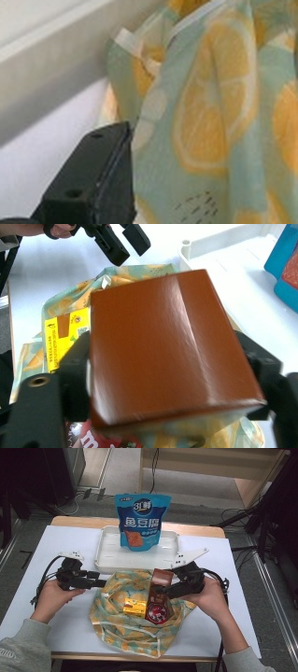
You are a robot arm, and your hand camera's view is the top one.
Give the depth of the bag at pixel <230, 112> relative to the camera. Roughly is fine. 12 cm
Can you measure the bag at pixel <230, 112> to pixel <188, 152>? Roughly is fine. 2 cm
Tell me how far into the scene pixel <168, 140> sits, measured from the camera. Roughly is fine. 15 cm
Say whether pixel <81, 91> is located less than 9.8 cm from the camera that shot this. no
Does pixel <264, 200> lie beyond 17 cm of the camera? no
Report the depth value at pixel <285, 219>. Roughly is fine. 13 cm
